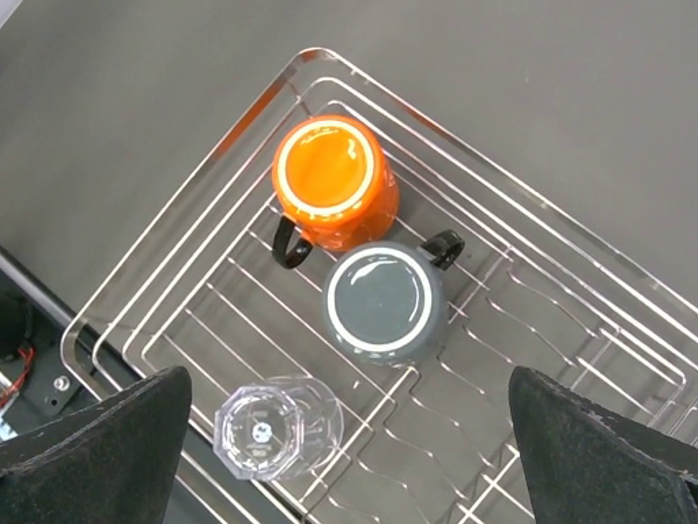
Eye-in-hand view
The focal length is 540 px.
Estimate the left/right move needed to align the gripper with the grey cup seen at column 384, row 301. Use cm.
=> right 1.9 centimetres
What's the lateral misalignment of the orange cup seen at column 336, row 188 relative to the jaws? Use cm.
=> left 1.3 centimetres
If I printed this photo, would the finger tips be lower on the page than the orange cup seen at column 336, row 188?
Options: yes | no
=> yes
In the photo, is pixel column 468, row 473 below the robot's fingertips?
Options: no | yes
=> yes
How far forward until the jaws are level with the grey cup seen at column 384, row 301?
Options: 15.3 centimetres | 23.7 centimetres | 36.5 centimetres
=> 15.3 centimetres
